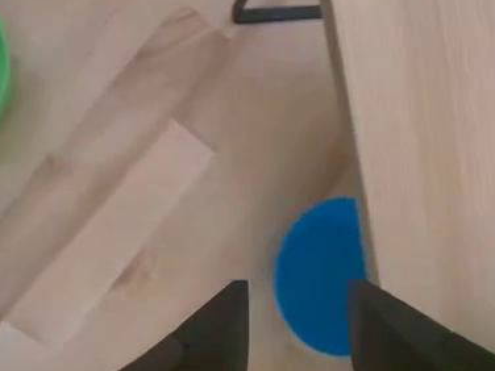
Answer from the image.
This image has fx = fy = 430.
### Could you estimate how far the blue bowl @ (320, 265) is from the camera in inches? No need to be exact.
14 in.

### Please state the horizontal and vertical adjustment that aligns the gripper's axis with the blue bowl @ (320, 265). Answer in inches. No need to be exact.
2 in right / 4 in down.

